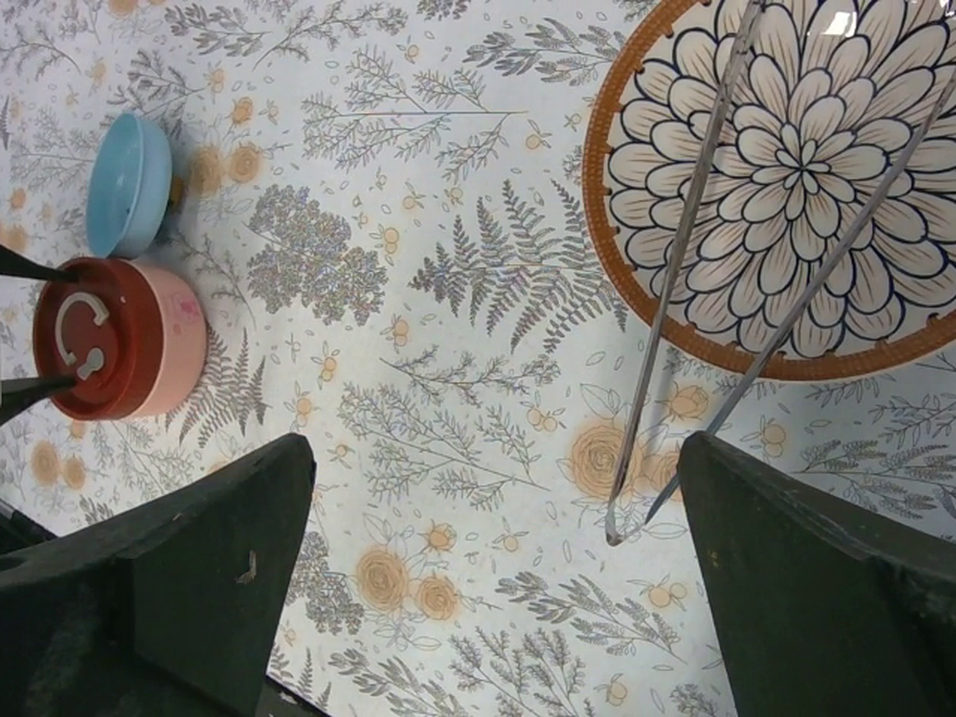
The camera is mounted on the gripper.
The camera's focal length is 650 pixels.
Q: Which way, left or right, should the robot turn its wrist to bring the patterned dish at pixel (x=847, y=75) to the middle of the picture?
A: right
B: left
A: A
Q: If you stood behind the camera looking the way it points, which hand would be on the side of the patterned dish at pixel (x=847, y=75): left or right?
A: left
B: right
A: B
